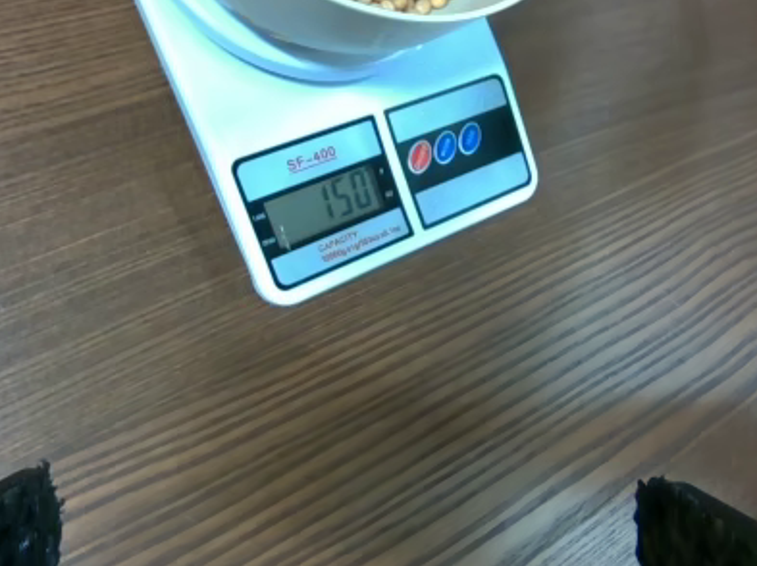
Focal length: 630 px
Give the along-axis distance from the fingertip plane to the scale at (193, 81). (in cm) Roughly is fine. 18 centimeters
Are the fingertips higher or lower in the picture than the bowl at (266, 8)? lower
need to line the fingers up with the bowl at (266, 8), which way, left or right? left
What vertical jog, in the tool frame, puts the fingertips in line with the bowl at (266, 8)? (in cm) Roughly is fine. 6 centimeters up
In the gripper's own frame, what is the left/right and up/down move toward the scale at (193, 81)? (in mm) 65 millimeters left, 37 millimeters up
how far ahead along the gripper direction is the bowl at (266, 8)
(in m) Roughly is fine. 0.15 meters
